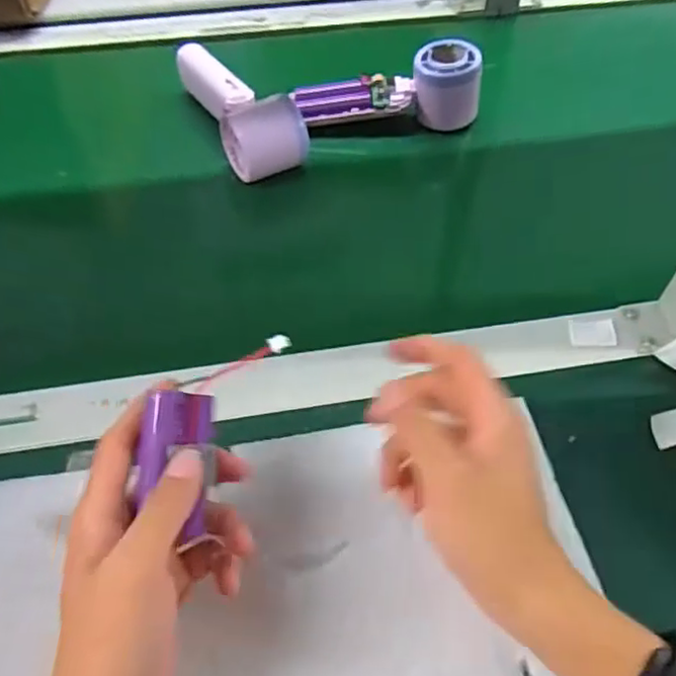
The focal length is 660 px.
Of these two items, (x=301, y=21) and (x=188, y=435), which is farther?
(x=301, y=21)

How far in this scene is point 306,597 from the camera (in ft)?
1.10

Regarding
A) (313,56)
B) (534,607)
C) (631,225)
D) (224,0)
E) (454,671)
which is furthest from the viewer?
(631,225)

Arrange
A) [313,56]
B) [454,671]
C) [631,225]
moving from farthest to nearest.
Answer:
[631,225], [313,56], [454,671]

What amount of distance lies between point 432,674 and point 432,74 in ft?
1.45

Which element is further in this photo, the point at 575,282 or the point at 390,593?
the point at 575,282

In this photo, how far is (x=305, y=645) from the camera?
322 millimetres

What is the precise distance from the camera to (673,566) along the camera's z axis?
14.01 inches

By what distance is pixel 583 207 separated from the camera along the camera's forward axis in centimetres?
85.7

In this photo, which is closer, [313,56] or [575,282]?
[313,56]

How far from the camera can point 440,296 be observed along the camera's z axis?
91.4cm

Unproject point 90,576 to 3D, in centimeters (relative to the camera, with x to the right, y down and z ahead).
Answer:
(-9.5, 9.1, 25.1)

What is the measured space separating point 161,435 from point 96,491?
0.04m

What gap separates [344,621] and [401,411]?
114 mm

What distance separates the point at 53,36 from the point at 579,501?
2.086 feet

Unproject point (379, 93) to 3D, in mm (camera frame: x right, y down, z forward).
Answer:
(36, -210, 563)

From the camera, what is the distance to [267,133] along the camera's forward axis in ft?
1.64

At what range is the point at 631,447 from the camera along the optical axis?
38.6cm

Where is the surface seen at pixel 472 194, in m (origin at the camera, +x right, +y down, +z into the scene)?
(0.177, -0.189, 0.866)

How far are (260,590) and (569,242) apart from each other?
69.3 cm

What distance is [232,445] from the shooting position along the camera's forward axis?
0.37m

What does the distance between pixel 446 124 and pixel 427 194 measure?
29.4cm

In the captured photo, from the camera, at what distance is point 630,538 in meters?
0.37
